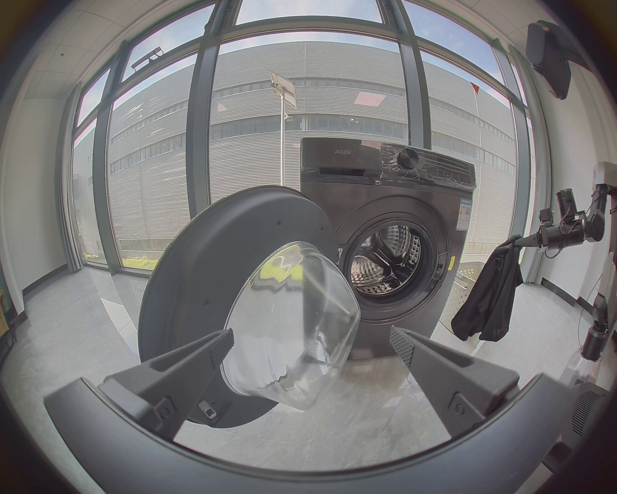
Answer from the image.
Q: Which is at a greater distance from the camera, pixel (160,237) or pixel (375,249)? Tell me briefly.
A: Comparing how far pixel (160,237) and pixel (375,249) are from the camera, the farther is pixel (160,237).
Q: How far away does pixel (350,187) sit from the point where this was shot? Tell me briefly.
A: The z-distance from the camera to pixel (350,187) is 432 millimeters.
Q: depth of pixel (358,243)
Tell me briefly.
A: Pixel (358,243) has a depth from the camera of 488 millimeters.
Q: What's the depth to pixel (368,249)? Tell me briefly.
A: Relative to the camera, pixel (368,249) sits at a depth of 795 millimeters.
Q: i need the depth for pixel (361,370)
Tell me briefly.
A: The estimated depth of pixel (361,370) from the camera is 611 millimeters.
